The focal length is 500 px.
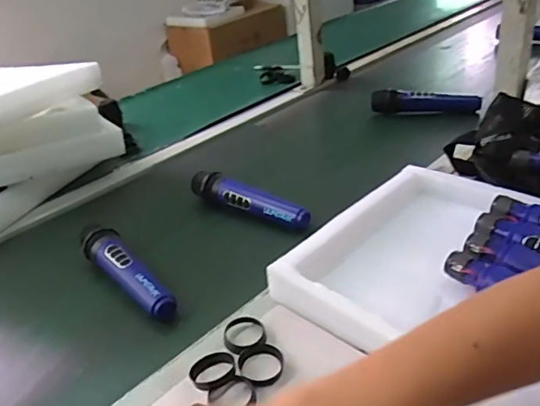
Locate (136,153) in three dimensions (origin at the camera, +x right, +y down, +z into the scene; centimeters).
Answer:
(-26.1, -9.7, 97.7)

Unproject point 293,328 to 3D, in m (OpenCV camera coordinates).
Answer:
(0.025, 0.129, 0.516)

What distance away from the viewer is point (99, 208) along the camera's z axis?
2.780ft

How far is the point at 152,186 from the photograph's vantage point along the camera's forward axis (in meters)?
0.874

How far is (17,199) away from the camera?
0.774m

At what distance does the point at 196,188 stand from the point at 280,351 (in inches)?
13.66

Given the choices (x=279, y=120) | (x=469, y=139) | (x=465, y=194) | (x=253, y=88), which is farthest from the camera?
(x=253, y=88)

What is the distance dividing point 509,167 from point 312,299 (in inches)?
14.33

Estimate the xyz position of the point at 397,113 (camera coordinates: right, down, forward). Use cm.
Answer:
(25.3, -17.8, 99.1)

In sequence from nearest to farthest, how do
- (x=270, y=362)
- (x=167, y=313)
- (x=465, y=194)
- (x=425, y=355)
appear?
(x=425, y=355) < (x=270, y=362) < (x=167, y=313) < (x=465, y=194)

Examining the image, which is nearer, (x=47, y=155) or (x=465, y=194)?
(x=465, y=194)

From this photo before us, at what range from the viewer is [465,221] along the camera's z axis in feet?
2.002

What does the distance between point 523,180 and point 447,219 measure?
139 millimetres

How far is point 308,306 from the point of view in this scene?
1.653ft

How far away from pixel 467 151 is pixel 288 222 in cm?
31.0

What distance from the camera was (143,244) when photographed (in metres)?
0.887

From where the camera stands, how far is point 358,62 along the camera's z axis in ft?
4.098

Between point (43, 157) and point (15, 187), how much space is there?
62mm

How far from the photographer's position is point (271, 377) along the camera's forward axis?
0.461m

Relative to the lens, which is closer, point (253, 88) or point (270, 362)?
point (270, 362)

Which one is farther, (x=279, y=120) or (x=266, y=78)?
(x=266, y=78)

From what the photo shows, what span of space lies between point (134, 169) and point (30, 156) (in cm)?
17.2

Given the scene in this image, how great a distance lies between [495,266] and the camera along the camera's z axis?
1.601 ft
